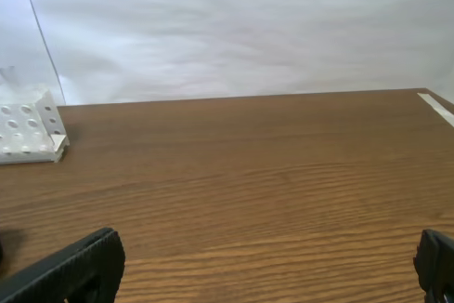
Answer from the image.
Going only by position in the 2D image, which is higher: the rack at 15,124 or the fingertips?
the rack at 15,124
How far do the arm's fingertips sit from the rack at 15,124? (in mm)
436
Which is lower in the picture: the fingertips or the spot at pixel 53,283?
the spot at pixel 53,283
